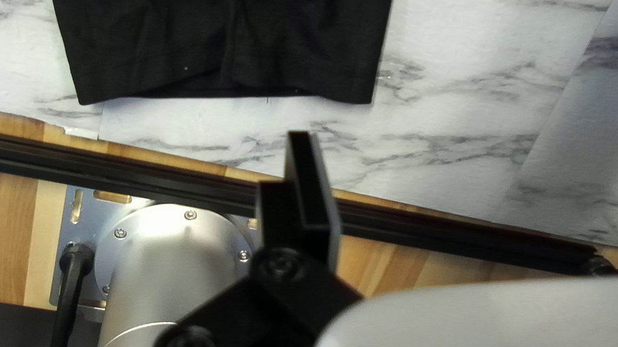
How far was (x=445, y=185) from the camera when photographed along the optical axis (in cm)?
48.1

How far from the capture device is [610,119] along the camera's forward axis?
0.47 m

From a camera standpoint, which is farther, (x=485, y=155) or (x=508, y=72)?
(x=485, y=155)

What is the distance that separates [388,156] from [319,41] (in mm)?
109

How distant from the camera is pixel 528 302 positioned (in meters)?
0.08

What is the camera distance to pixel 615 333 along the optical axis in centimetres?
7.9

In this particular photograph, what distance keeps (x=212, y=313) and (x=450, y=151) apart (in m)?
0.38

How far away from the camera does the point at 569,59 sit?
44.2cm

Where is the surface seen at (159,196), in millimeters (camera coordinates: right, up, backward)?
(-109, -17, -442)

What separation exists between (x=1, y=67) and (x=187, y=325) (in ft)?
1.15

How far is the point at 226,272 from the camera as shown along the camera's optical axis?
0.42 metres

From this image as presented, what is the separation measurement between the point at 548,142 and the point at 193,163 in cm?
26.0

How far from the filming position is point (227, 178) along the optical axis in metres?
0.46

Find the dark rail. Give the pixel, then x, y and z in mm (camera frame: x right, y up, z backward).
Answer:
[431,231], at (92, -44, -490)

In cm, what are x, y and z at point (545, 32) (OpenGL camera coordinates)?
(15.5, 9.5, -42.9)

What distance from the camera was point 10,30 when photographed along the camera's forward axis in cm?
37.0

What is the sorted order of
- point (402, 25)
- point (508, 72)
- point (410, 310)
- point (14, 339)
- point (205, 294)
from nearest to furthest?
point (410, 310)
point (205, 294)
point (402, 25)
point (508, 72)
point (14, 339)

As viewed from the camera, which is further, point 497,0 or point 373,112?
point 373,112
